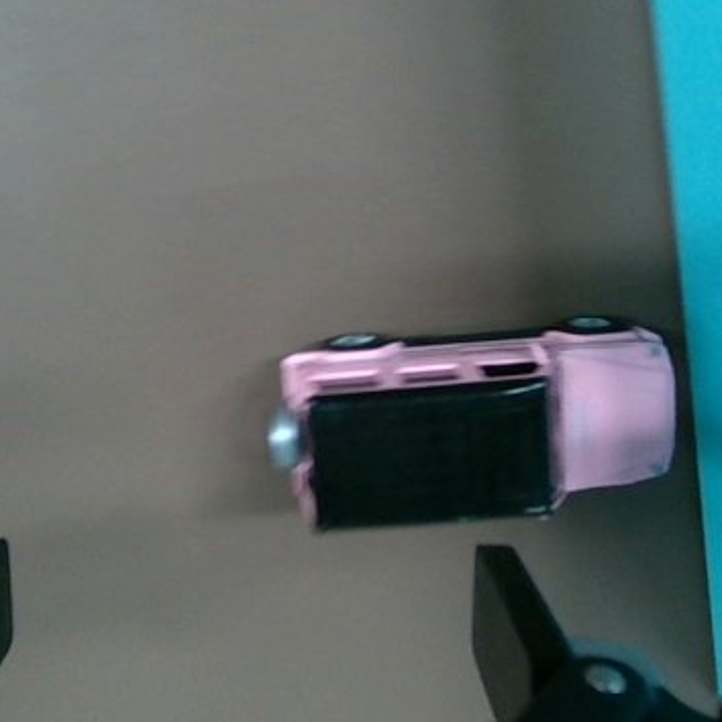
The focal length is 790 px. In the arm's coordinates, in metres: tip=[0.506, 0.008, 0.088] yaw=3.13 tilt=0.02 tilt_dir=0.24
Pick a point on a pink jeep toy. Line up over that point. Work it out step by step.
Pink jeep toy: pixel (476, 425)
Spot straight below the gripper: (268, 441)
Gap right in the picture ≈ 0.053 m
Gap up in the picture ≈ 0.019 m
Picture right, in the arm's axes = (cos(yaw), sin(yaw)) = (cos(3.13), sin(3.13)) = (-1.000, 0.012)
Picture up, in the arm's axes = (-sin(yaw), cos(yaw)) = (-0.012, -1.000)
Move = gap right * picture right + gap up * picture up = 0.053 * (-1.000, 0.012) + 0.019 * (-0.012, -1.000) = (-0.053, -0.018) m
Goal = tip + move = (0.506, 0.008) + (-0.053, -0.018) = (0.453, -0.010) m
Distance to move = sqrt((-0.053)^2 + (-0.018)^2) = 0.056 m
Lined up before moving (within 0.02 m)? 0.056 >= 0.02, so no
